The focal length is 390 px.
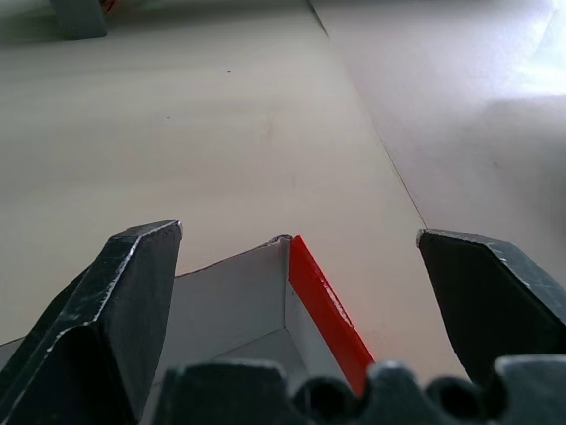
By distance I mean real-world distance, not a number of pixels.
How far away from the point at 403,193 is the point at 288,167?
73mm

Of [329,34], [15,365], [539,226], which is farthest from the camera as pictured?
[329,34]

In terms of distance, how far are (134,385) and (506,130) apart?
291mm

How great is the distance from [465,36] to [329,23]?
0.405 feet

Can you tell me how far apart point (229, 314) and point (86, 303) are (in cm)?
9.2

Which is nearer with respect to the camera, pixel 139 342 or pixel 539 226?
pixel 139 342

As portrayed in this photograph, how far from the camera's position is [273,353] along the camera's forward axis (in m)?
0.17

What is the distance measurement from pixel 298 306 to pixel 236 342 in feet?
0.12

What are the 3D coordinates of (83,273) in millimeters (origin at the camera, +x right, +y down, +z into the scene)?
(-36, 11, 69)

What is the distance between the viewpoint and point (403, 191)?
241 mm

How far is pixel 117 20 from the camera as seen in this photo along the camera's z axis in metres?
0.37

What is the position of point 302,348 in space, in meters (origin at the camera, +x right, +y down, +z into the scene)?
(0.008, 0.056, 0.163)

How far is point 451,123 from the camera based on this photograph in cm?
28.1

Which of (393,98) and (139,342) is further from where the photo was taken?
(393,98)

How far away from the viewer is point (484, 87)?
30.8 centimetres

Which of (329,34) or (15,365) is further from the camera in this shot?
(329,34)

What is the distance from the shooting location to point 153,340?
7.7cm

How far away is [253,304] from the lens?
14.9cm

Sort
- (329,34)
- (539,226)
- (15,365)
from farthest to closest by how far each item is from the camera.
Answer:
(329,34), (539,226), (15,365)

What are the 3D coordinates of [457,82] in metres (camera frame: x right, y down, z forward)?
(0.138, -0.103, 0.313)

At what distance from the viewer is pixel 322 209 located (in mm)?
231

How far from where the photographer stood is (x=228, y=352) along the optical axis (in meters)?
0.17

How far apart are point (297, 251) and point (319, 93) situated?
20.8 centimetres
